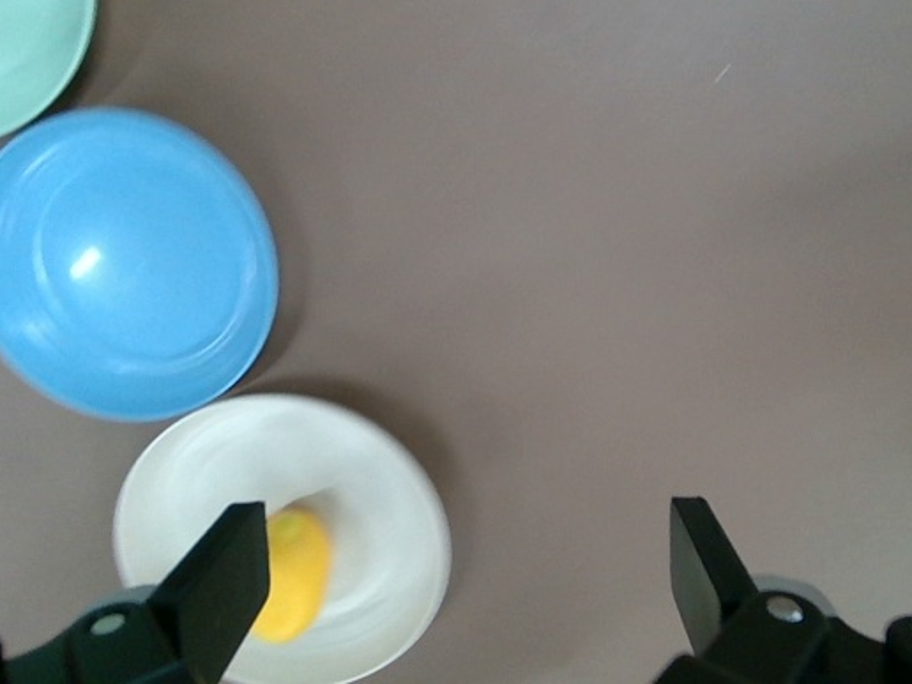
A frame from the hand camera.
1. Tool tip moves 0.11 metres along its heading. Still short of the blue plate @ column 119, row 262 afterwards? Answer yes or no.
yes
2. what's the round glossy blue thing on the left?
a plate
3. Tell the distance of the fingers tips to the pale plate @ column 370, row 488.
Something like 0.336 metres.
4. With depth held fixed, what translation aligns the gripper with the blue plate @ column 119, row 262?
0.240 metres left and 0.028 metres up to line up with the blue plate @ column 119, row 262.
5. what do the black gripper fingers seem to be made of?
looks like plastic
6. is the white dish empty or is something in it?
not empty, yellow item in it
